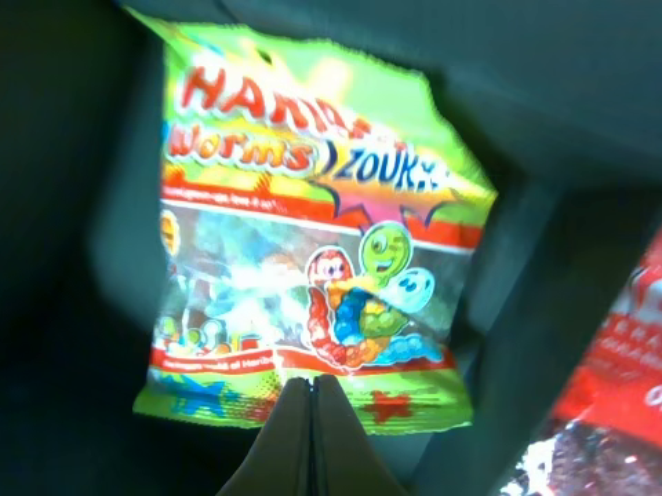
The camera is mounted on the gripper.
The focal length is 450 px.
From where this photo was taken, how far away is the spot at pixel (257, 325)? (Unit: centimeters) 17.4 cm
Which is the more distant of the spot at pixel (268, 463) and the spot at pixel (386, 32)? the spot at pixel (386, 32)
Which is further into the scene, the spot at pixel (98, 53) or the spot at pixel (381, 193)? the spot at pixel (98, 53)
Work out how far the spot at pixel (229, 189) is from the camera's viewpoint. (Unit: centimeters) 16.8 cm
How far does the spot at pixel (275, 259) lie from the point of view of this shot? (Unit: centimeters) 16.7 cm
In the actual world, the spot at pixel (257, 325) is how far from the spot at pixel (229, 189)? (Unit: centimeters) 5.4 cm
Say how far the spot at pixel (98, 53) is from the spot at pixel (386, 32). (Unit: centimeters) 13.6 cm
